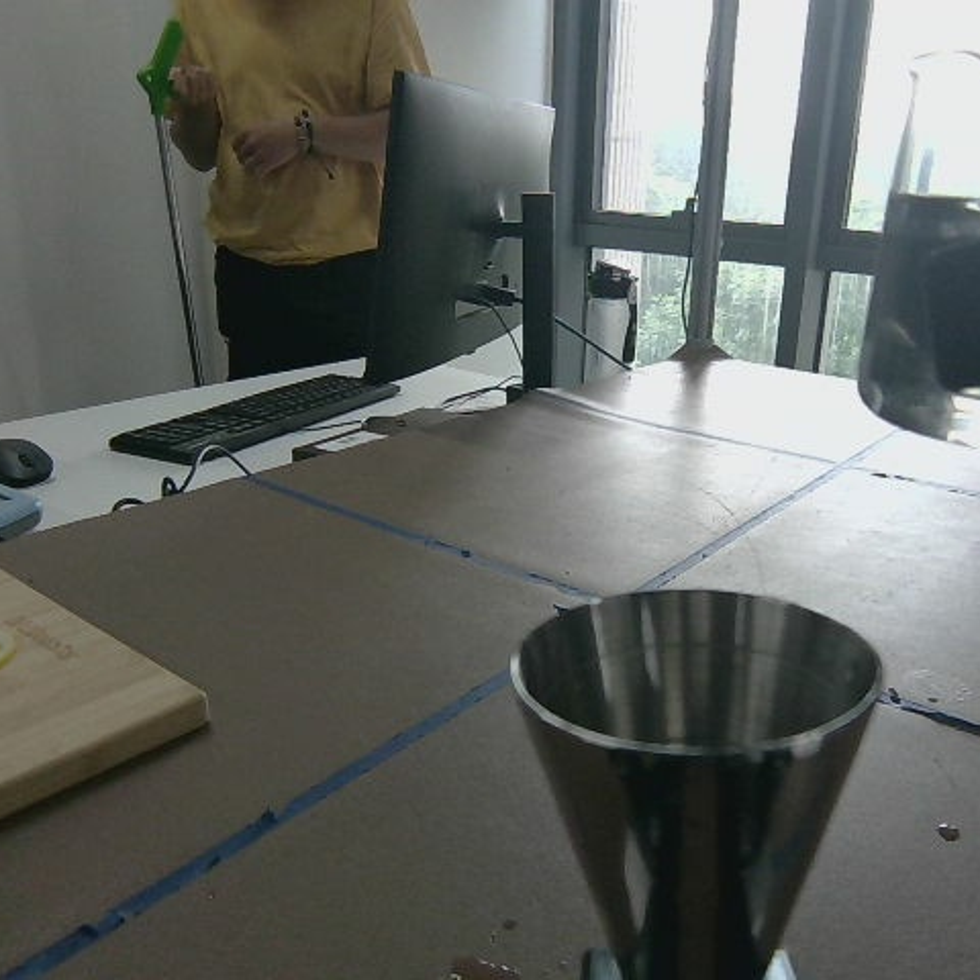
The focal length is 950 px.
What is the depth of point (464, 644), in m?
0.57
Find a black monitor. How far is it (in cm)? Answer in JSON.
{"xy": [464, 152], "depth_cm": 107.3}
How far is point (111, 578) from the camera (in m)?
0.63
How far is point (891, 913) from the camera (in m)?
0.38
